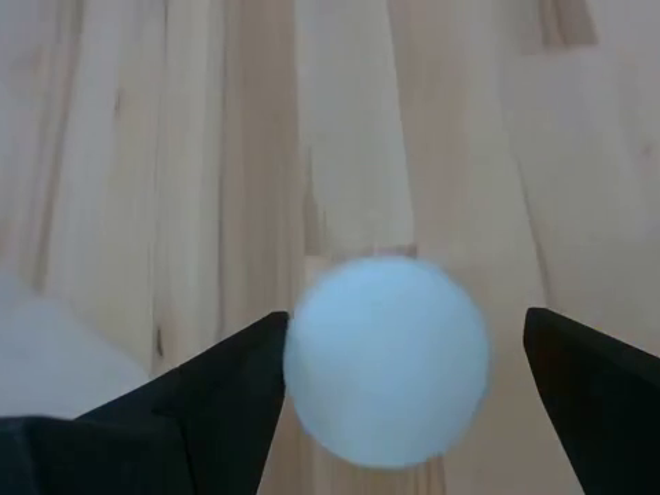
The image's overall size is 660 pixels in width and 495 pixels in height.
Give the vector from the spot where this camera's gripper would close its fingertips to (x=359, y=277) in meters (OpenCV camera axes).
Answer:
(-0.012, -0.014, -0.008)

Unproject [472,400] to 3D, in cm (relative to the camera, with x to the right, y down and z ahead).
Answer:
(2.9, 3.1, 8.9)

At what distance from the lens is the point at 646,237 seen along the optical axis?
154mm

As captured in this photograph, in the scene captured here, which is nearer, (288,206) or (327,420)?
(327,420)

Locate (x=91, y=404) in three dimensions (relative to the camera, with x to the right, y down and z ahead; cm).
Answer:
(-9.0, 6.0, 17.4)

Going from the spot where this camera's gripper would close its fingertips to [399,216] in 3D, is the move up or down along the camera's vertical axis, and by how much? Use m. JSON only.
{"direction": "up", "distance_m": 0.032}

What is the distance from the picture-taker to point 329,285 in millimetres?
101

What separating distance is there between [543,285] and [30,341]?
202 mm

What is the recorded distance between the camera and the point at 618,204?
159 millimetres

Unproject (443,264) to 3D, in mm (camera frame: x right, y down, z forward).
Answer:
(43, 6, 165)

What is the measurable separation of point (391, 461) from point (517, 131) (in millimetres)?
141

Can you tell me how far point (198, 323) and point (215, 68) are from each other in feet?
0.396

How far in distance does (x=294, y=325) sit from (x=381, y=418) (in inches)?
1.08

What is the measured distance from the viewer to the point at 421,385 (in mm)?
91

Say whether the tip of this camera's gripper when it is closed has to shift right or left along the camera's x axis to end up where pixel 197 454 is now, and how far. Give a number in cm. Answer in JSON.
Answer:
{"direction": "left", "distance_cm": 3.7}

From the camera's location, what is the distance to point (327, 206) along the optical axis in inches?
7.15

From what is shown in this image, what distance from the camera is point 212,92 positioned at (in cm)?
21.1

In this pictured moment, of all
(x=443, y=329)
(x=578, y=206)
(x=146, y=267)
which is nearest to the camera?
(x=443, y=329)

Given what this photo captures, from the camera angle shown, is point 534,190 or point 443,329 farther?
point 534,190

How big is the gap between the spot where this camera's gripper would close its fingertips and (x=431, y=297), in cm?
1.6

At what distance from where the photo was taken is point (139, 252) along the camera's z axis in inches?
7.53

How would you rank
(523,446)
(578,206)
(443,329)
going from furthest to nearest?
(578,206), (523,446), (443,329)

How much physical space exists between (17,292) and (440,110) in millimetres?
194

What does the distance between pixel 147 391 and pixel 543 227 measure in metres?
0.146

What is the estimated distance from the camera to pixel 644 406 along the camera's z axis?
62mm

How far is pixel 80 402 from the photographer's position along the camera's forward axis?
176mm

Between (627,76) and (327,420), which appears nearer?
(327,420)
